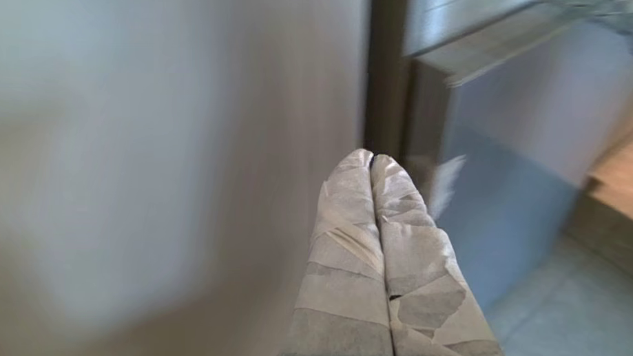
Depth to the point at (445,184), please.
=> ~0.509 m
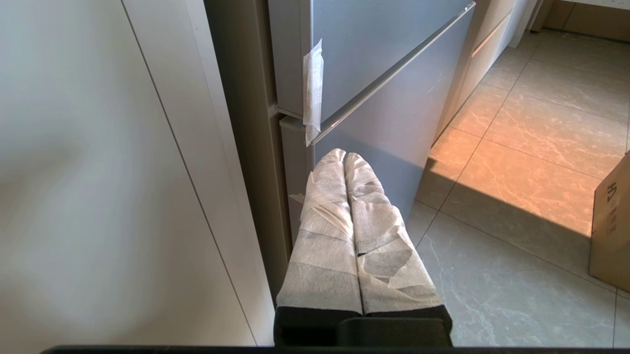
Depth to the point at (388,135), please.
=> ~0.569 m
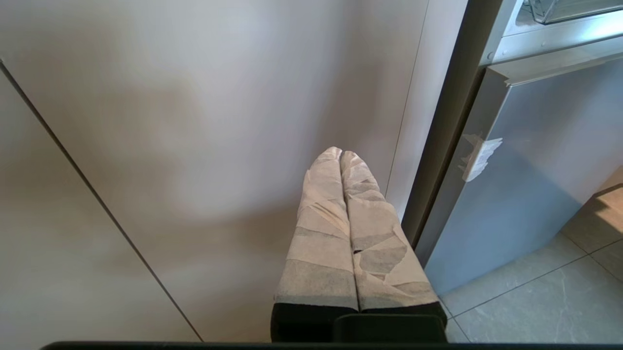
Depth to the point at (559,146), please.
=> ~0.631 m
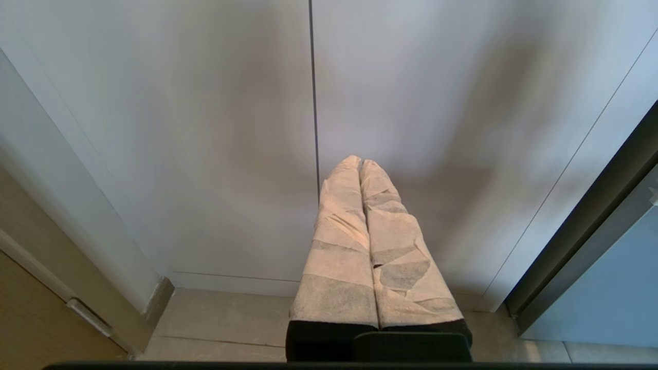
Depth to the point at (142,215), please.
=> ~0.814 m
